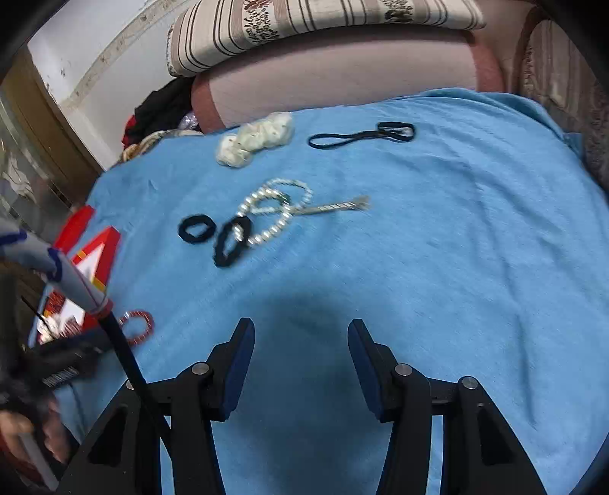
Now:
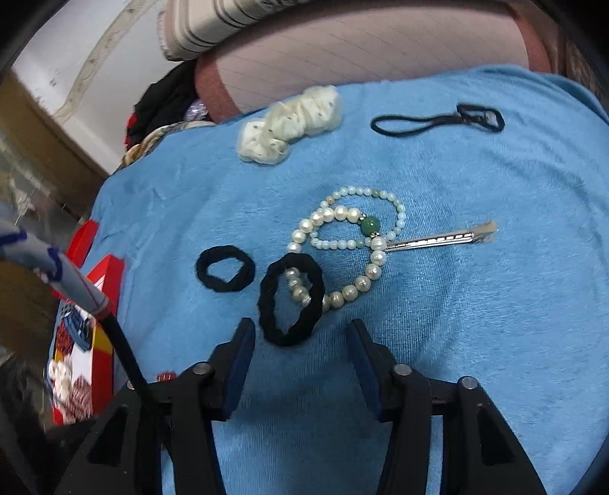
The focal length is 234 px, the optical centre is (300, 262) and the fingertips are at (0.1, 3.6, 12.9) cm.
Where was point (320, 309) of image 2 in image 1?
[246, 243]
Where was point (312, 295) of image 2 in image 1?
[243, 237]
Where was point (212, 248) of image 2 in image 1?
[191, 217]
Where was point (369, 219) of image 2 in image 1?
[284, 196]
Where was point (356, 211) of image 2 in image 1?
[278, 191]
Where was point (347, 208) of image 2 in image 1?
[273, 190]
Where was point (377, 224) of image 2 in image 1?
[288, 198]
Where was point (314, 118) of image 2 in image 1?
[270, 136]
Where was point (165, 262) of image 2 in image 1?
[154, 230]
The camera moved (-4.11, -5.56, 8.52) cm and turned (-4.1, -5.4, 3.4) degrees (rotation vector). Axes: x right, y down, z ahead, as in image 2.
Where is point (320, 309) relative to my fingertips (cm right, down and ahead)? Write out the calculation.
Same point in image 1: (246, 243)
Lens distortion: small
Corrected for the turn = (246, 243) rotated by (4.1, 5.4, -3.4) degrees = (267, 229)
Disparity in y = 229 - 309 = -80 px
Pixels from centre = 229 - 262 = -33 px
Depth = (focal length * move down - pixels from centre * move ahead) / disparity = (234 * (-5.56) - (-33) * 8.52) / (-80) = (-1301.04 - (-281.16)) / (-80) = -1019.88 / (-80) = 12.7 cm
Right of the camera = (x - centre x) * depth / focal length = (320 - 300) * 12.7 / 234 = 1.1 cm
Down from the camera = (y - centre y) * depth / focal length = (309 - 262) * 12.7 / 234 = 2.6 cm
From the fingertips = (right, down, depth) - fingertips = (1.1, 2.6, 12.7) - (0.1, 3.6, 12.9) = (1.0, -1.0, -0.2) cm
Between the fingers? maybe
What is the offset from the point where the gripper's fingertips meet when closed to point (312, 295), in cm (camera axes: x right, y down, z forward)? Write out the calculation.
Same point in image 1: (243, 237)
Lens distortion: small
Corrected for the turn = (243, 237) rotated by (4.1, 5.4, -3.4) degrees = (264, 223)
Disparity in y = 223 - 295 = -72 px
Pixels from centre = 223 - 262 = -39 px
Depth = (focal length * move down - pixels from centre * move ahead) / disparity = (234 * (-5.56) - (-39) * 8.52) / (-72) = (-1301.04 - (-332.28)) / (-72) = -968.76 / (-72) = 13.5 cm
Right of the camera = (x - centre x) * depth / focal length = (312 - 300) * 13.5 / 234 = 0.7 cm
Down from the camera = (y - centre y) * depth / focal length = (295 - 262) * 13.5 / 234 = 1.9 cm
From the fingertips = (right, down, depth) - fingertips = (0.7, 1.9, 13.5) - (0.1, 3.6, 12.9) = (0.6, -1.7, 0.6) cm
Between the fingers? maybe
